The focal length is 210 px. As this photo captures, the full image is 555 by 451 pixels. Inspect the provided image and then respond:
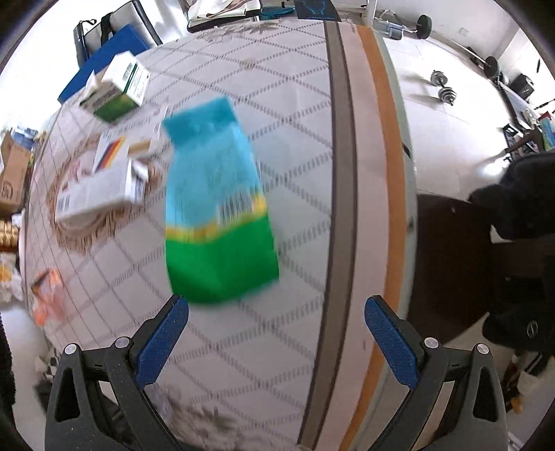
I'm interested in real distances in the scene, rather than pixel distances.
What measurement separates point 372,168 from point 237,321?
0.19m

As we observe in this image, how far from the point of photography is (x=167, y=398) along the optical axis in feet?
0.60

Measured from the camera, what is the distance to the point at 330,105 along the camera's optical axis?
0.612 ft

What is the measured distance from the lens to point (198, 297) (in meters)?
0.17

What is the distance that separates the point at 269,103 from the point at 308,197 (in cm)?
11.4

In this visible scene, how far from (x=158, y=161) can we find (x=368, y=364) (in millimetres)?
309

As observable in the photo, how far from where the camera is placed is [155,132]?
21.6cm

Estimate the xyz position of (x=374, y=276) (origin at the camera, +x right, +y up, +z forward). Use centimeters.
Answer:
(8.4, -3.5, 16.7)

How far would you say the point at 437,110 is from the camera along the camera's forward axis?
844 millimetres

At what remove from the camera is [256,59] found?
20.6cm

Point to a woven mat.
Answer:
(83, 236)

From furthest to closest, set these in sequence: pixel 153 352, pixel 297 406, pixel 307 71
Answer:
pixel 307 71
pixel 297 406
pixel 153 352

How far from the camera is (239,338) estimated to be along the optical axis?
0.18m

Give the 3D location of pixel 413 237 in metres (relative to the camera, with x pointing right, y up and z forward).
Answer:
(0.142, -0.002, 0.188)

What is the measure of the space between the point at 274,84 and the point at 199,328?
27.2cm

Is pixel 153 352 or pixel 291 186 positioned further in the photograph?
pixel 291 186

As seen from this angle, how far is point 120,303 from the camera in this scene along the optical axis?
0.665ft

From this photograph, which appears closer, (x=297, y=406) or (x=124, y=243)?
(x=297, y=406)
